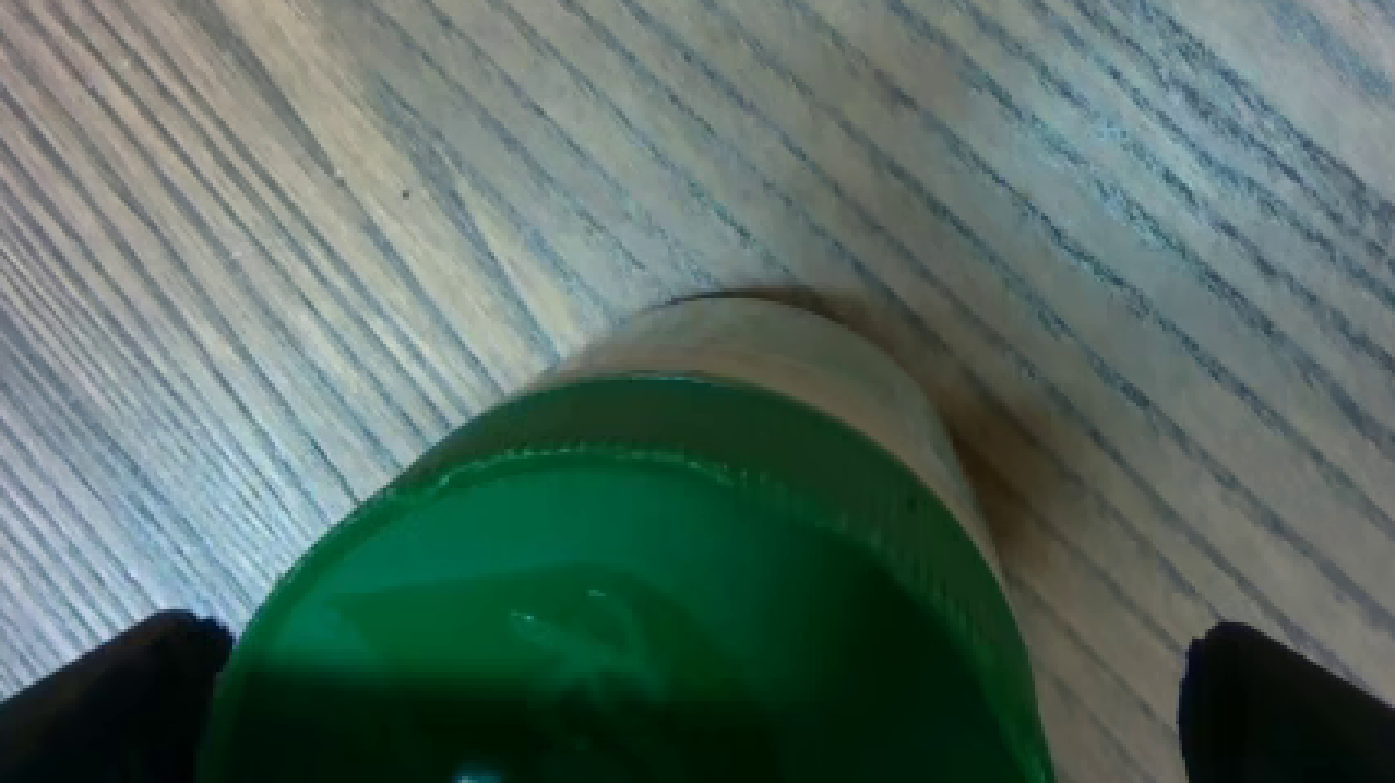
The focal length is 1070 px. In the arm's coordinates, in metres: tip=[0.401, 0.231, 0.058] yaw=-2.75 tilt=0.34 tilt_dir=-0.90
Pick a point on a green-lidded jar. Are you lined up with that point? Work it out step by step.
Green-lidded jar: pixel (640, 656)
Where the gripper would land: (725, 677)
Gap right in the picture ≈ -0.003 m
Gap up in the picture ≈ 0.013 m
Picture right, in the arm's axes = (cos(yaw), sin(yaw)) = (cos(-2.75), sin(-2.75)) = (-0.924, -0.382)
Picture up, in the arm's axes = (-sin(yaw), cos(yaw)) = (0.382, -0.924)
Move = gap right · picture right + gap up · picture up = -0.003 · (-0.924, -0.382) + 0.013 · (0.382, -0.924) = (0.008, -0.011) m
New position = tip + move = (0.401, 0.231) + (0.008, -0.011) = (0.409, 0.220) m
Length of the move = √(0.008² + (-0.011)²) = 0.014 m
Lined up (within 0.02 m)? 0.014 < 0.02, so yes
